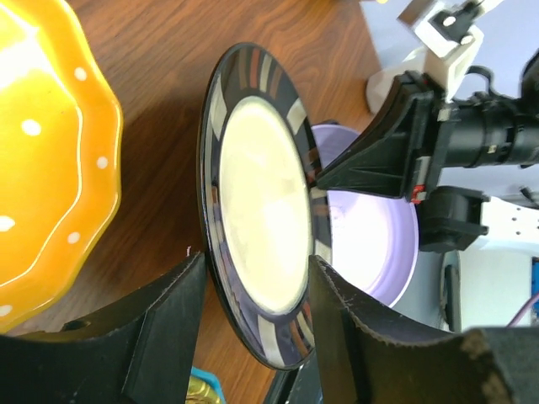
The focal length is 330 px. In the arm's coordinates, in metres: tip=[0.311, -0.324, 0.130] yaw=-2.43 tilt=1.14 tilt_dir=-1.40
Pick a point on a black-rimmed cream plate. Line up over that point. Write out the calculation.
Black-rimmed cream plate: at (264, 214)
Where the gripper would land: (220, 254)
Error right in the picture ≈ 0.078 m
Error up in the picture ≈ 0.021 m
Picture right, in the arm's axes = (cos(yaw), sin(yaw)) = (cos(-2.43), sin(-2.43)) = (-0.757, -0.653)
Picture up, in the arm's axes = (-sin(yaw), cos(yaw)) = (0.653, -0.757)
Move = error right · picture right + error up · picture up = 0.078 · (-0.757, -0.653) + 0.021 · (0.653, -0.757) = (-0.045, -0.067) m
Goal = tip + move = (0.311, -0.324) + (-0.045, -0.067) = (0.266, -0.391) m
Length of the move = √((-0.045)² + (-0.067)²) = 0.081 m
Lined up to begin with (within 0.02 m)? 0.081 ≥ 0.02, so no
